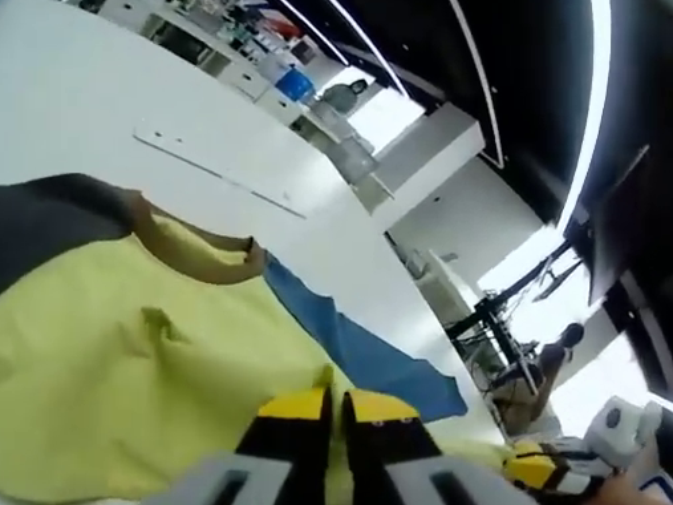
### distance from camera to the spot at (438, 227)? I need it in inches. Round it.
I'd say 195 in.

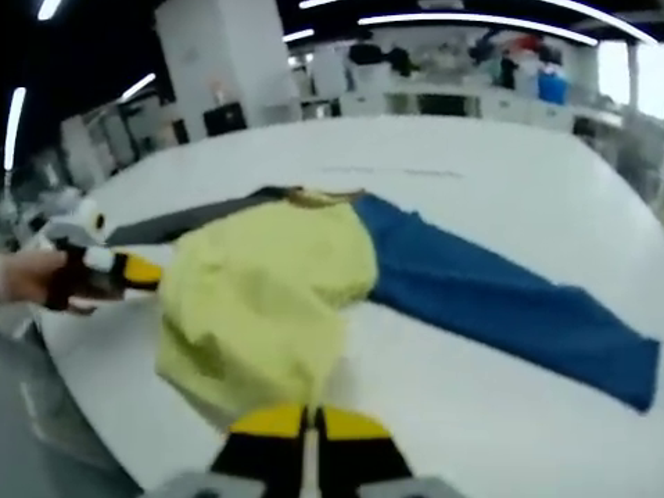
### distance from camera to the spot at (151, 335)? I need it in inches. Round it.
I'd say 10 in.

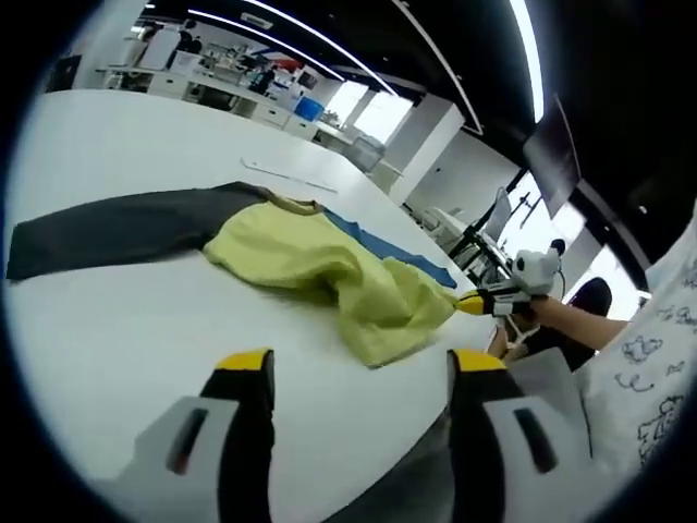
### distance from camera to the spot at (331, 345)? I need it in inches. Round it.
I'd say 9 in.

